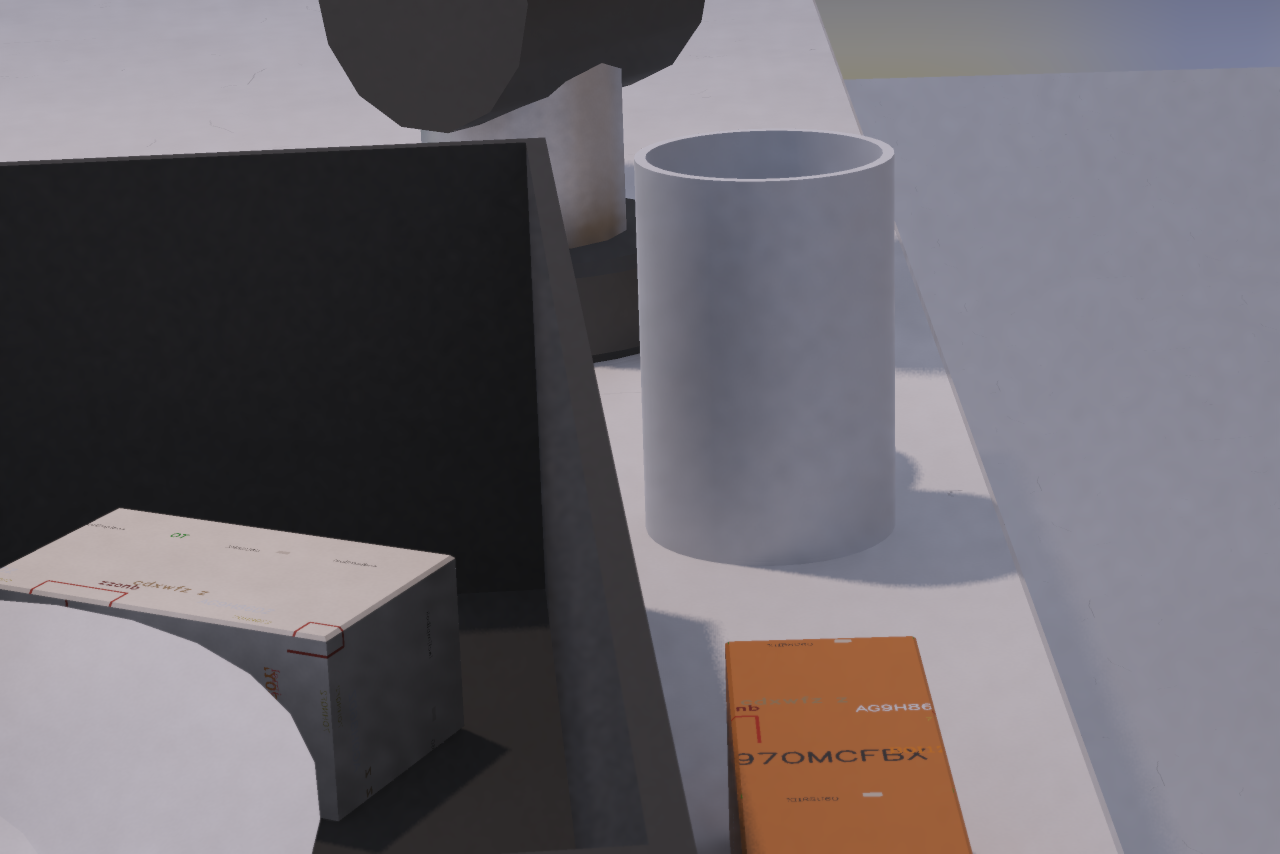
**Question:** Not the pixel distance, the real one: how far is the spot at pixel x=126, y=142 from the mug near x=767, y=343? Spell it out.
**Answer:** Sixty-eight centimetres

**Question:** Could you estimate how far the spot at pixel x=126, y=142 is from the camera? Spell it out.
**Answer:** One hundred thirty-one centimetres

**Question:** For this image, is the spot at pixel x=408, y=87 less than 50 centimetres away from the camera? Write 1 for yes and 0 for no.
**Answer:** 0

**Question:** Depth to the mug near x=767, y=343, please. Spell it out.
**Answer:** Seventy centimetres

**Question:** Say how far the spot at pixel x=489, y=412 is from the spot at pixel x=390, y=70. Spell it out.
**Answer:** Twenty-five centimetres

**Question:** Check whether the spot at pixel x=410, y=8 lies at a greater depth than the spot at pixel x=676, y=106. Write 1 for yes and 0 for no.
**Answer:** 0

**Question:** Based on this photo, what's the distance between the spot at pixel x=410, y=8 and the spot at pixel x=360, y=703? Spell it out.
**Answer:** Thirty-seven centimetres

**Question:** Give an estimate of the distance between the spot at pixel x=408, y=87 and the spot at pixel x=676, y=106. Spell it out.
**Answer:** Forty-seven centimetres

